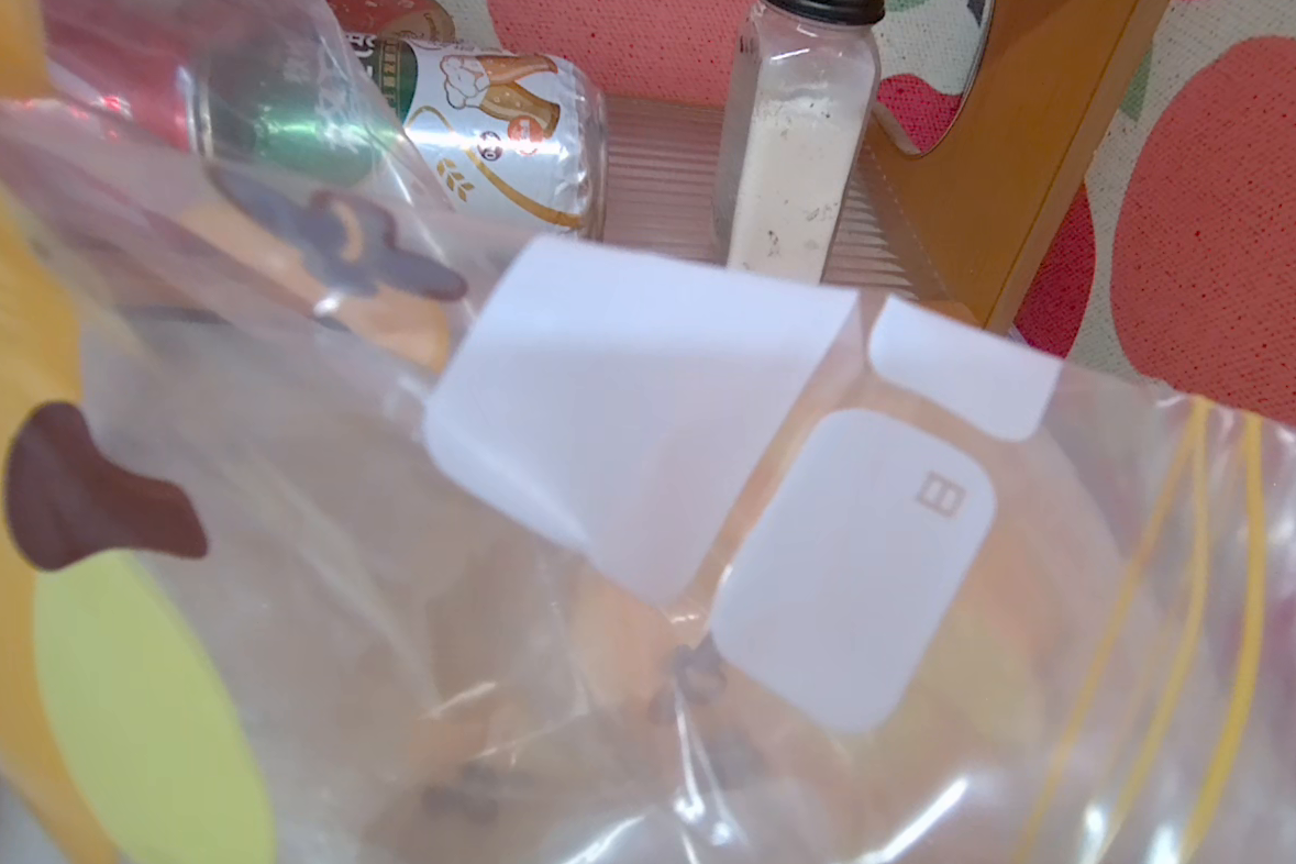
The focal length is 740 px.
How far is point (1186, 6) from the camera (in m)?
0.341
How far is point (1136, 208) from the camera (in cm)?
36.8
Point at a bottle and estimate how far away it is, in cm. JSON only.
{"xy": [809, 52], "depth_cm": 23.7}
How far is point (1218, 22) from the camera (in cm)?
32.5
